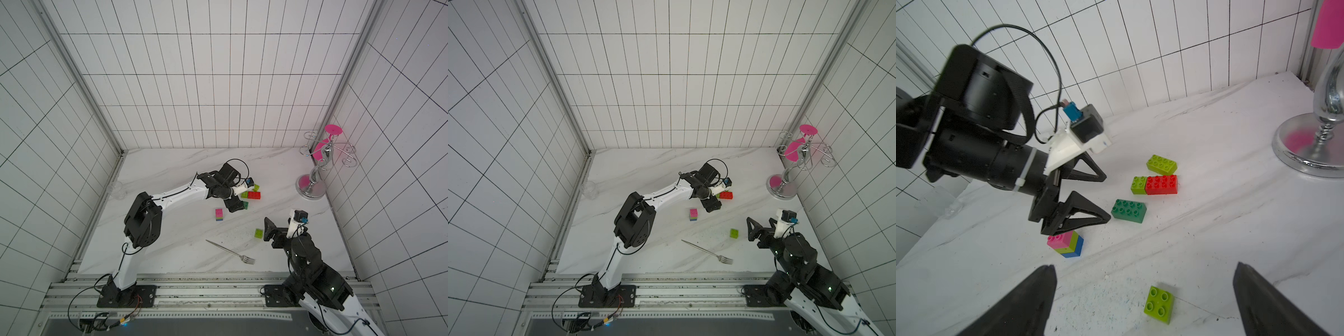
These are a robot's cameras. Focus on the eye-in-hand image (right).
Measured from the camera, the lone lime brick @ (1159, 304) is 25 cm away.
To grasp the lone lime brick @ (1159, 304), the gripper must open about 3 cm.
